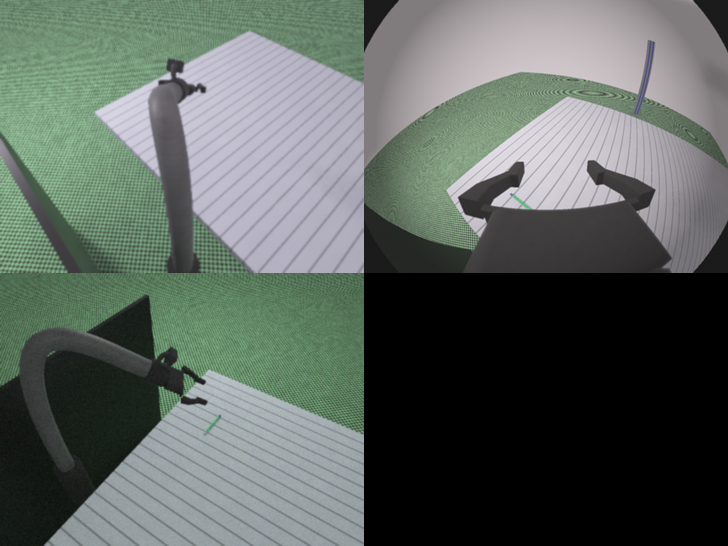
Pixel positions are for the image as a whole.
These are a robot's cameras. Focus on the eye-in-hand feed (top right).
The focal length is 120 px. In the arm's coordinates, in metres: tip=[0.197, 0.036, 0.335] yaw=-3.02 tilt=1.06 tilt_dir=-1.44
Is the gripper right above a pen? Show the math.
Pen: at (520, 201)
Going straight down, the gripper lands at: (551, 218)
Gap right in the image ≈ -0.097 m
Gap up in the image ≈ 0.052 m
Image right, in the arm's axes = (cos(yaw), sin(yaw)) = (cos(-3.02), sin(-3.02)) = (-0.993, -0.121)
Image up, in the arm's axes = (-sin(yaw), cos(yaw)) = (0.121, -0.993)
Move = gap right · image right + gap up · image up = -0.097 · (-0.993, -0.121) + 0.052 · (0.121, -0.993) = (0.103, -0.040) m
Goal = tip + move = (0.197, 0.036) + (0.103, -0.040) = (0.300, -0.004) m
Distance to move = √(0.103² + (-0.040)²) = 0.110 m
Lined up (within 0.02 m)? 0.110 ≥ 0.02, so no
